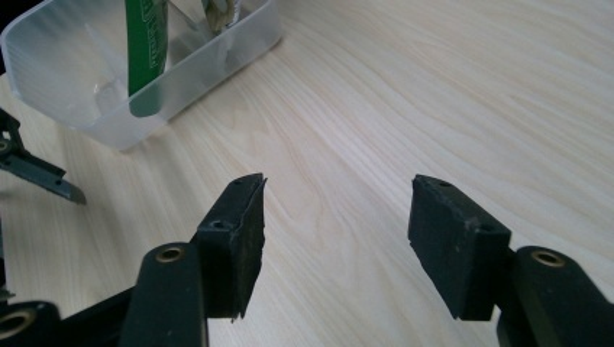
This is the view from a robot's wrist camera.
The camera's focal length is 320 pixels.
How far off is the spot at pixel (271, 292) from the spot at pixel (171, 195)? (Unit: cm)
About 12.8 centimetres.
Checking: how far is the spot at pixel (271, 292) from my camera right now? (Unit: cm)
About 21.4 centimetres.
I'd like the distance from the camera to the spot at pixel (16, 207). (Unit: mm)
About 313 millimetres.
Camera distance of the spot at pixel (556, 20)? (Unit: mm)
About 260 millimetres.
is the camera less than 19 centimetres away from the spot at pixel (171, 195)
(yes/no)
No.
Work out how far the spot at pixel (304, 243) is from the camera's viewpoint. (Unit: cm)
About 22.4 centimetres.
